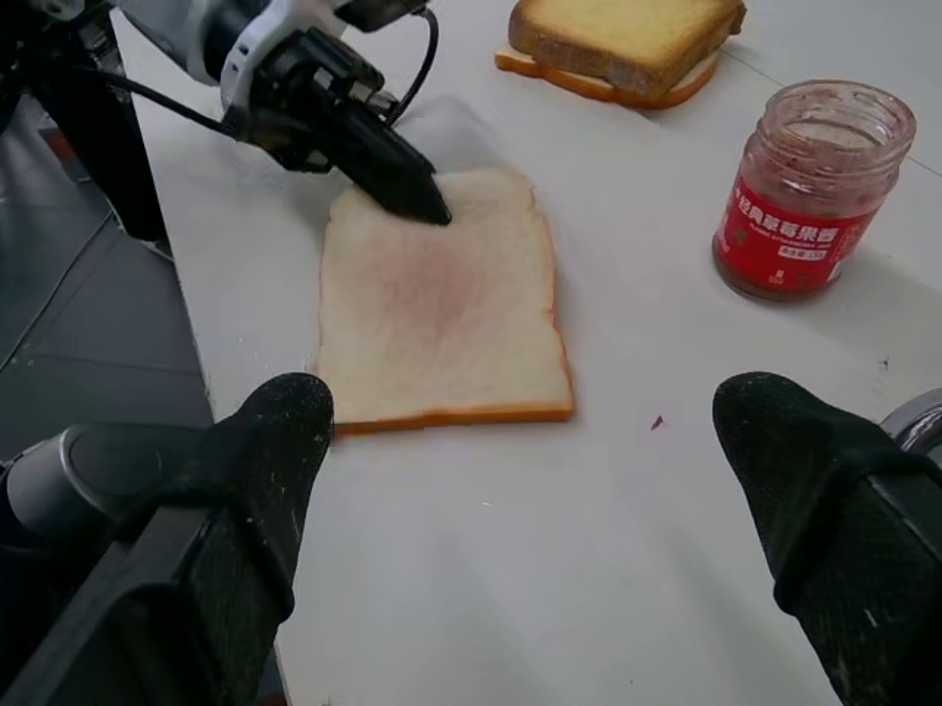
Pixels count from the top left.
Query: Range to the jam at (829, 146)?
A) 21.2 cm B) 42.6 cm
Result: A)
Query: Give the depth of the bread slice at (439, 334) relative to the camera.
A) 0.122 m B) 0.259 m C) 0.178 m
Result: B)
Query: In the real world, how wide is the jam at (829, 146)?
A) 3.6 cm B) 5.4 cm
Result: B)
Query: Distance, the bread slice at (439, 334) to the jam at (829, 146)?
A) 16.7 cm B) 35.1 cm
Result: A)
